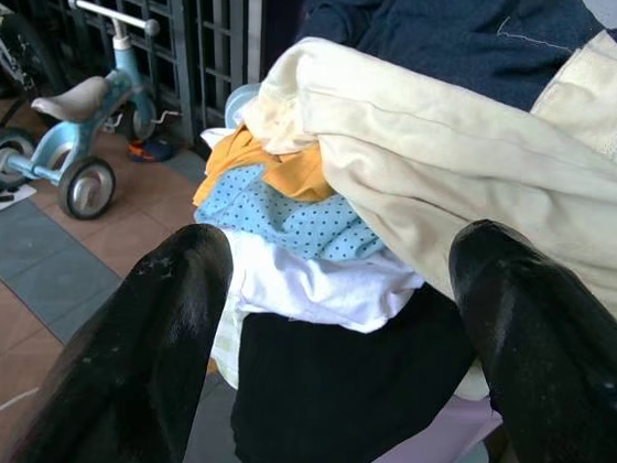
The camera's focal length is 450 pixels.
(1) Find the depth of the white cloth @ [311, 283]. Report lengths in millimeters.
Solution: Approx. 266 millimeters.
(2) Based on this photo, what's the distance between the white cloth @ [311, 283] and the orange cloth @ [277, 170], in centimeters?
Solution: Approx. 8.4 centimeters.
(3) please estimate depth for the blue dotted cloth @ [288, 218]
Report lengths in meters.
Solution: Approx. 0.274 meters.
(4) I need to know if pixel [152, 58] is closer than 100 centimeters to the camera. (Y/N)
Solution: N.
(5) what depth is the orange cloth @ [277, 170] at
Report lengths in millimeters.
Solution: Approx. 302 millimeters.
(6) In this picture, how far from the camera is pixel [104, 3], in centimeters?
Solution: Approx. 141.2 centimeters.
